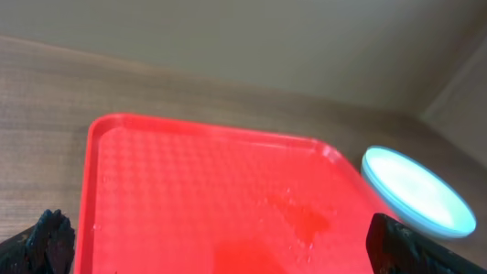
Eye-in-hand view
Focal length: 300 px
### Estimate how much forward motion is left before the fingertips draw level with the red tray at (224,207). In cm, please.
About 19.2 cm

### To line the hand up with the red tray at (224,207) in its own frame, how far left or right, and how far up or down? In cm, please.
Right by 0.5 cm; down by 16.0 cm

